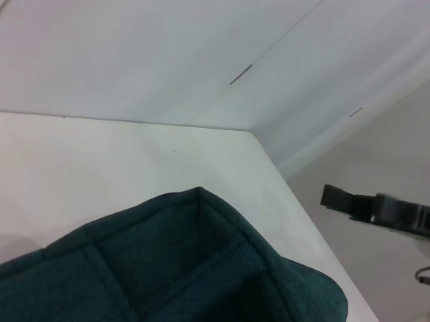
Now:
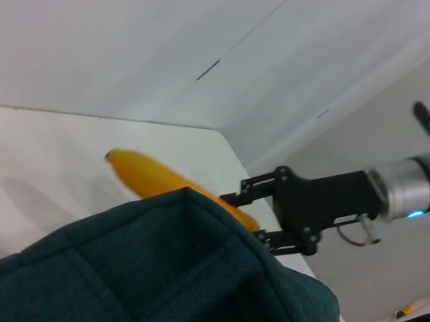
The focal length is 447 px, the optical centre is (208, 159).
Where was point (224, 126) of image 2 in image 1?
[256, 127]
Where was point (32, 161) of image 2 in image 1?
[78, 166]
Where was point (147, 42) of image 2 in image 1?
[183, 51]
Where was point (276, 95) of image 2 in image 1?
[307, 96]
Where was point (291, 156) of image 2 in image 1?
[324, 153]
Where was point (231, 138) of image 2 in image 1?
[263, 138]
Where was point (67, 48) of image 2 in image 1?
[109, 61]
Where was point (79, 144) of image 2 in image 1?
[119, 149]
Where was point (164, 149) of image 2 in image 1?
[198, 151]
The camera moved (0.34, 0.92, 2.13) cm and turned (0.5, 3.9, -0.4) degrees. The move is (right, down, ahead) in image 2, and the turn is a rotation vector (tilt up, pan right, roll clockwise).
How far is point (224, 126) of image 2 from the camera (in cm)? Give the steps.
Match in image 1: (256, 127)
Lens distortion: small
With the camera's turn undone = (256, 127) rotated by (-0.5, -3.9, 0.4) degrees = (226, 131)
Disparity in y = 131 - 126 = 5 px, too small to triangulate
Estimated depth: about 89.1 cm
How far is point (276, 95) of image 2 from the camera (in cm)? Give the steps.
Match in image 1: (307, 96)
Lens distortion: small
With the camera's turn undone = (307, 96) rotated by (-0.5, -3.9, 0.4) degrees = (276, 101)
Disparity in y = 101 - 95 = 6 px, too small to triangulate
Estimated depth: about 88.8 cm
